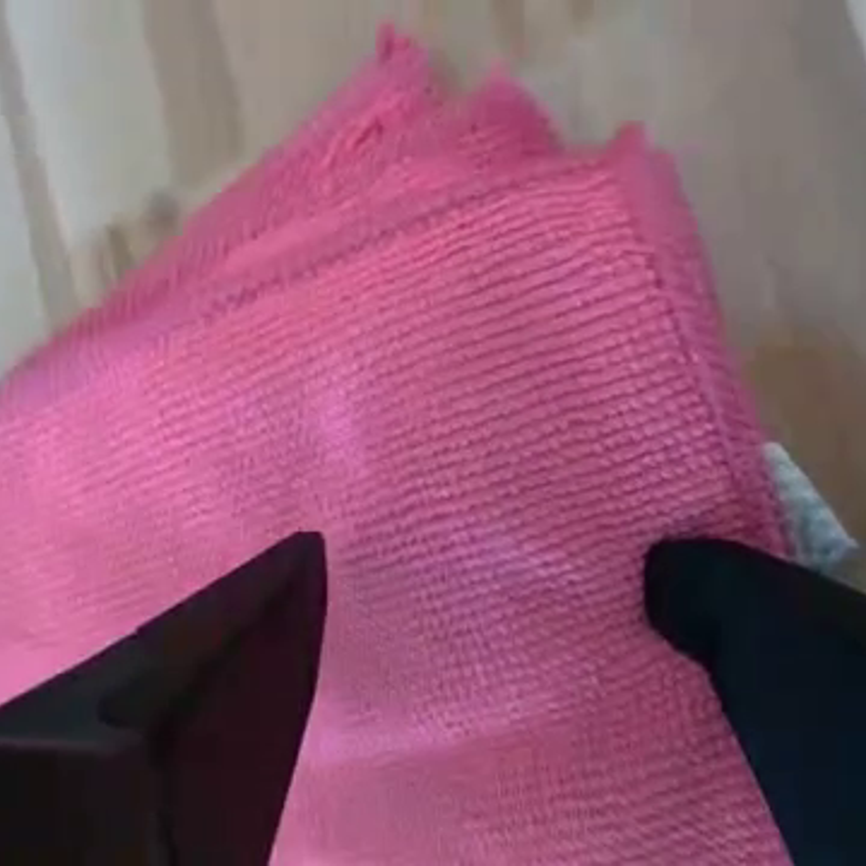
Should the end effector go left or right so it's aligned with the microfiber cloth near (407,458)?
A) left
B) right
A
